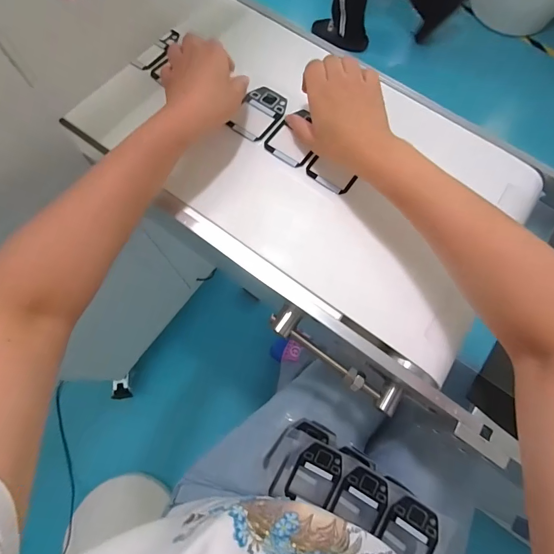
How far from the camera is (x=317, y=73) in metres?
0.354

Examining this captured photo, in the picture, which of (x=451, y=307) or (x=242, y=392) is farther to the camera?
(x=242, y=392)

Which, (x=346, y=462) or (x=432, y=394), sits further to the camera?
(x=346, y=462)

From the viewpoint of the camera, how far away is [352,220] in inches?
15.41

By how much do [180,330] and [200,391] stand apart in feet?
0.679

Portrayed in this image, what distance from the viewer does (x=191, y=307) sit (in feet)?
3.653

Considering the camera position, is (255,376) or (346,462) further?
(255,376)

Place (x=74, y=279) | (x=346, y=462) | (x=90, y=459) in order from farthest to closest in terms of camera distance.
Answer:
1. (x=90, y=459)
2. (x=346, y=462)
3. (x=74, y=279)

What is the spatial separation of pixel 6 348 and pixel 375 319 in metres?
0.327

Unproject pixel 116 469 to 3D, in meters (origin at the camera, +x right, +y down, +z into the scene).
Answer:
(-0.471, 0.560, 1.063)

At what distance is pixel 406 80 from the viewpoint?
1.642m

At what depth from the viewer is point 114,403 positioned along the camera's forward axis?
3.559 feet

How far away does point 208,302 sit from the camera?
3.671 ft

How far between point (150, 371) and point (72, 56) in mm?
921

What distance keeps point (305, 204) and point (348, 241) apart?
6.5 cm

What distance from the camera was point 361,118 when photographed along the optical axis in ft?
1.059

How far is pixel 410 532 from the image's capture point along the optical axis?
1.389ft

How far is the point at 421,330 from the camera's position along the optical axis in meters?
0.355

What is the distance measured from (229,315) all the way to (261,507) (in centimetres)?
87.7

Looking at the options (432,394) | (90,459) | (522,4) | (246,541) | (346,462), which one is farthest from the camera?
(522,4)

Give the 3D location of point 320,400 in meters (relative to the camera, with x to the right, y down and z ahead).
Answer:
(0.060, 0.169, 0.491)

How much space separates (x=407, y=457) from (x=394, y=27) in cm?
173.8

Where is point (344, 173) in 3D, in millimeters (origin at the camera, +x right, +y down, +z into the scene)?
(78, -122, 395)
